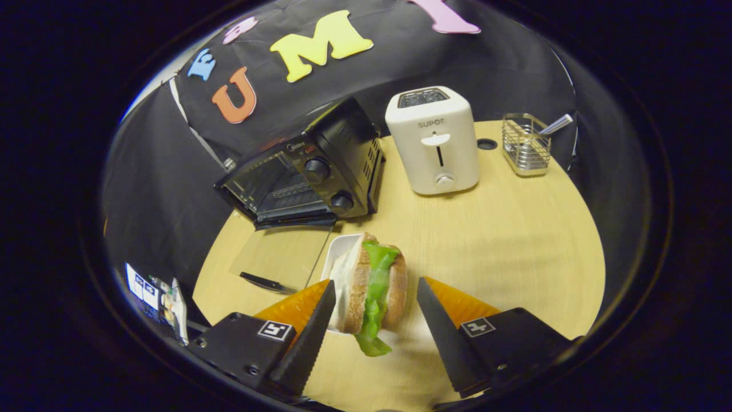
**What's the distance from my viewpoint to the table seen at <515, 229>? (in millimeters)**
Approx. 208 mm

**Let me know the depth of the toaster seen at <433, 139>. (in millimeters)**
Approx. 221 mm

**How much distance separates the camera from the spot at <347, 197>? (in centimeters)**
Approx. 29 cm

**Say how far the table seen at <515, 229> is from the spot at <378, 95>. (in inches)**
Approx. 22 in

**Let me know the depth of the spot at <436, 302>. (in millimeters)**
Approx. 99 mm

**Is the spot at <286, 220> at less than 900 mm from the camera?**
Yes

